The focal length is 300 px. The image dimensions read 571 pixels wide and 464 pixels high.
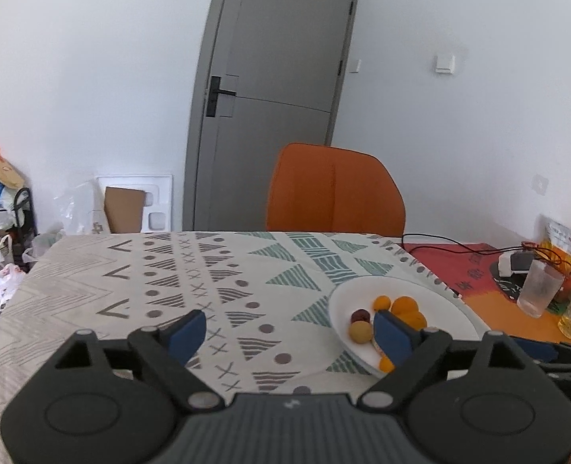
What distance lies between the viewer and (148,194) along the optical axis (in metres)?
1.560

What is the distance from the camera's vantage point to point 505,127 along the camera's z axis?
748mm

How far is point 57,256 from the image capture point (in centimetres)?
37.3

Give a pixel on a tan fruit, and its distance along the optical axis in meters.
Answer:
[360, 331], 0.316 meters

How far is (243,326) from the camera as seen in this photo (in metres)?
0.324

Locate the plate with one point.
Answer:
(441, 316)

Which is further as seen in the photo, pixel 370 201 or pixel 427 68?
pixel 427 68

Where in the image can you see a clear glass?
(538, 293)

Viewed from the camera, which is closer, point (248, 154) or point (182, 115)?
point (182, 115)

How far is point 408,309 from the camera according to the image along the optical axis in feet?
1.132

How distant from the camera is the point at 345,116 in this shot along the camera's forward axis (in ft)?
5.520

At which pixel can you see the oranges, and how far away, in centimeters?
(406, 308), 34.8 centimeters

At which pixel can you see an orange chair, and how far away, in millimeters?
(334,192), 911 millimeters

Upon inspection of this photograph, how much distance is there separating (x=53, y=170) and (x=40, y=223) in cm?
34.9

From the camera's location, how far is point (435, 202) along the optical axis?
1.085 meters

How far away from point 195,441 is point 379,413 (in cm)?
3.9

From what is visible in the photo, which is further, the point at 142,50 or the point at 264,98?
the point at 264,98

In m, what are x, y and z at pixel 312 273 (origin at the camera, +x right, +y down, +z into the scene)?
(0.043, 0.065, 0.463)

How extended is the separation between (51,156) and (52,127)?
0.169 m

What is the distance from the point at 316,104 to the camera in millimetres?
1713

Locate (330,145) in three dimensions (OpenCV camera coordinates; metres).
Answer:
(0.287, -0.563, 1.853)

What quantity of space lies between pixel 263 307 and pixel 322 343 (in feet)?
0.296
